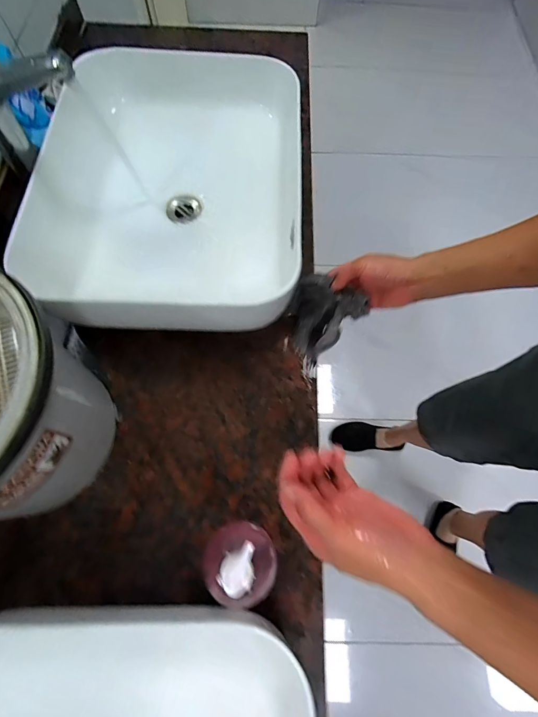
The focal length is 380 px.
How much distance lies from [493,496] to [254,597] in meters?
0.959

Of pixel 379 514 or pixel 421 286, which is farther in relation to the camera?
pixel 421 286

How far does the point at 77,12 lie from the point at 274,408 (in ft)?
3.405

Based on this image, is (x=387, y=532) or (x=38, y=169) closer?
(x=387, y=532)

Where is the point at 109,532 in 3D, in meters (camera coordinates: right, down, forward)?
(-0.209, 0.228, 0.502)

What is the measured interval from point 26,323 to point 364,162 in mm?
1829

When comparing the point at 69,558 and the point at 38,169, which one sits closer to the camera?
the point at 69,558

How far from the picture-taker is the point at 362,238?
2070 mm

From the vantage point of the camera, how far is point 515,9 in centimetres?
194.0

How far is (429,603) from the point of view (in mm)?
269

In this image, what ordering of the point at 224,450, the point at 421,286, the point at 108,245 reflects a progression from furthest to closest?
the point at 108,245 → the point at 224,450 → the point at 421,286

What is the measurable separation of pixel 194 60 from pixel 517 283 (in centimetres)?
65.4

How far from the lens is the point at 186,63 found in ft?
2.162

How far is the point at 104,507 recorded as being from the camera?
1.683 feet

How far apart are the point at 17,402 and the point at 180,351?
285mm

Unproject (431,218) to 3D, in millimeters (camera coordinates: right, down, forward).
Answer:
(851, -736, 1941)

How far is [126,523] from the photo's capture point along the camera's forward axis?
506 millimetres

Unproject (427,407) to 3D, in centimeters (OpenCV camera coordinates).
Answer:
(34.5, 10.7, 81.9)

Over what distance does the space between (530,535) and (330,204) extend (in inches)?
68.37

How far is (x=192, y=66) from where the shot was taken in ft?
2.168

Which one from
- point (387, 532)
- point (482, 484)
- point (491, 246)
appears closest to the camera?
point (387, 532)

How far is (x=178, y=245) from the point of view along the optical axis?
0.647 meters

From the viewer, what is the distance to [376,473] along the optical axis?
1191 millimetres
